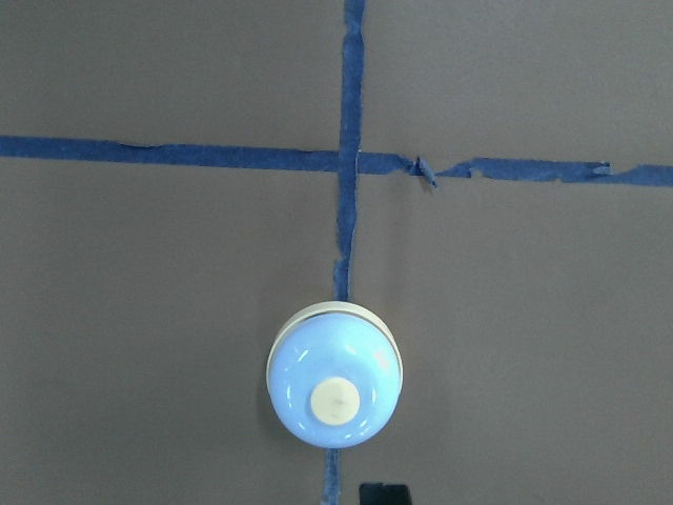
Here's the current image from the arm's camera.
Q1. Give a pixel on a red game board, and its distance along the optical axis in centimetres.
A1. This image doesn't seem to have a red game board in it.

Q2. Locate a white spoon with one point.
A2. No white spoon in view, so I can't say.

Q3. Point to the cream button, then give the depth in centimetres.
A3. x=334, y=400, 20 cm

